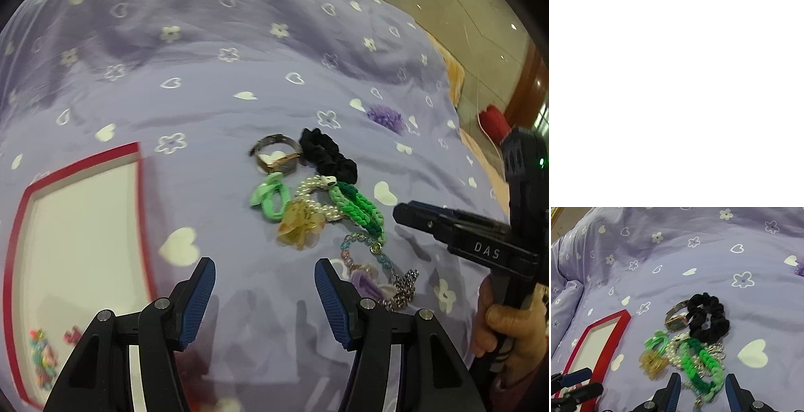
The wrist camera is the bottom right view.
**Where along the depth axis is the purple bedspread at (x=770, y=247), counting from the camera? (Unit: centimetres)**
approximately 29.7 centimetres

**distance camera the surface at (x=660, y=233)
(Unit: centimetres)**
approximately 48.6 centimetres

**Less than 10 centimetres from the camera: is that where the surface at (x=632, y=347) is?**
no

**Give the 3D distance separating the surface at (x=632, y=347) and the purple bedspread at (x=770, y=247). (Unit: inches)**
approximately 15.7 inches

